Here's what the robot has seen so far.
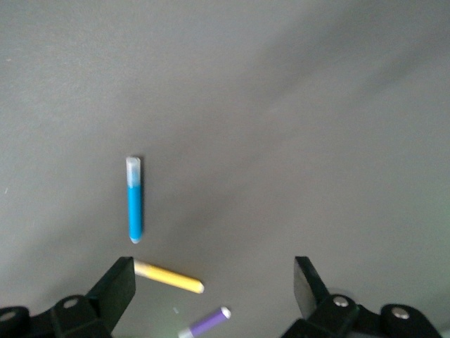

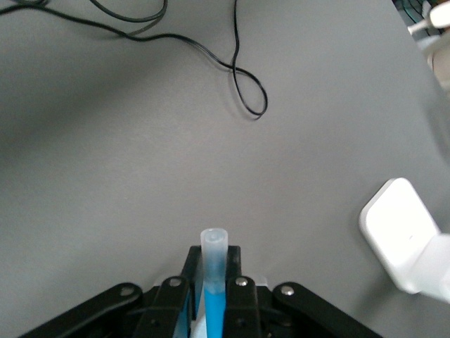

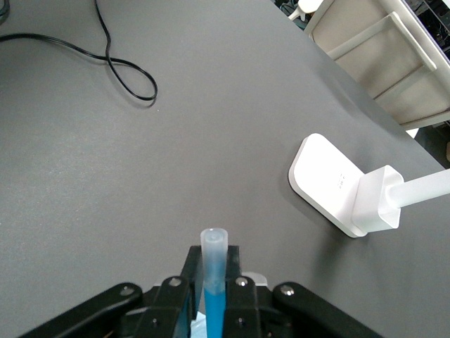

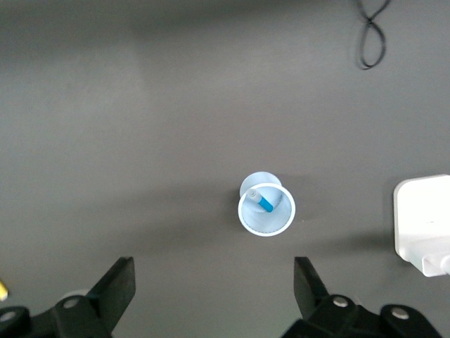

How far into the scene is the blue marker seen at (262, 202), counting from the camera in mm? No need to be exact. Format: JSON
{"value_mm": 512}
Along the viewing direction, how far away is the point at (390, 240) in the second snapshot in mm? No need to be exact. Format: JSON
{"value_mm": 428}
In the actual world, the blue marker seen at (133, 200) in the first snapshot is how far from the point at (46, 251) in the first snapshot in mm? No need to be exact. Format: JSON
{"value_mm": 175}
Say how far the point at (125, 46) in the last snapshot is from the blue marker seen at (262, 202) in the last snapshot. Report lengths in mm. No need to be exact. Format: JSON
{"value_mm": 373}
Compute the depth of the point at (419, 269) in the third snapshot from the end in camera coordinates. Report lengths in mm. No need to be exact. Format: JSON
{"value_mm": 422}
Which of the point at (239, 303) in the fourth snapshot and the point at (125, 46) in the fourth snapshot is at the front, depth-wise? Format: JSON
{"value": "point at (125, 46) in the fourth snapshot"}
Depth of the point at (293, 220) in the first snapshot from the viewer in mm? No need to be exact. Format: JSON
{"value_mm": 393}
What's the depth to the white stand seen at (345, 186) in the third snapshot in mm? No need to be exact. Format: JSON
{"value_mm": 449}
